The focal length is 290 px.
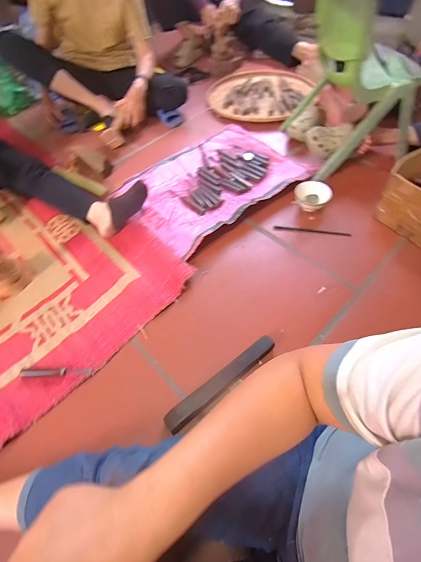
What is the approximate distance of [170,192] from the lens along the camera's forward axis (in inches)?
41.24

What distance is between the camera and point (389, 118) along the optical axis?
0.909m

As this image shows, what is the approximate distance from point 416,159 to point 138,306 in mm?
1042

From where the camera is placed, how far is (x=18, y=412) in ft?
2.226

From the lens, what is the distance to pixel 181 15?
160.3 centimetres

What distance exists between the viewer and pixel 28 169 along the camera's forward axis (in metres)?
1.045

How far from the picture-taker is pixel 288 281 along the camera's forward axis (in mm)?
840

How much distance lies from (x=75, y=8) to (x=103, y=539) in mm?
1623

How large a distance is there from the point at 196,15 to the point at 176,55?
0.797 feet

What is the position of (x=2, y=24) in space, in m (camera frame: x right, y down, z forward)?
(-0.913, -1.128, 1.290)

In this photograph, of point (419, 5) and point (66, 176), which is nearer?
point (66, 176)

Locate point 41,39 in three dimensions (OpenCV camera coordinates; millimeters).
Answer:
(-729, -1039, 1265)

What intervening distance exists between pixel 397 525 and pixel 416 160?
1151 mm

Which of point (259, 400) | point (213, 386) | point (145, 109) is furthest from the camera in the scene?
point (145, 109)

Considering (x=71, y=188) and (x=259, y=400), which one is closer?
(x=259, y=400)

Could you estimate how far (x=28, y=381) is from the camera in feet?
2.332

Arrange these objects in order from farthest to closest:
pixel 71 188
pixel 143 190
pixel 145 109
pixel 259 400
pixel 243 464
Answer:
pixel 145 109, pixel 71 188, pixel 143 190, pixel 259 400, pixel 243 464

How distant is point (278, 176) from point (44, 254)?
816mm

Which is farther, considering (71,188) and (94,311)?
(71,188)

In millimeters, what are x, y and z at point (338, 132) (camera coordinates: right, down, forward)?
(430, -498, 985)

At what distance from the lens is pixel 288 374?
29.4cm

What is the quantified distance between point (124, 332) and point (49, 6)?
1302mm

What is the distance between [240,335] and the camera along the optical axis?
833 mm
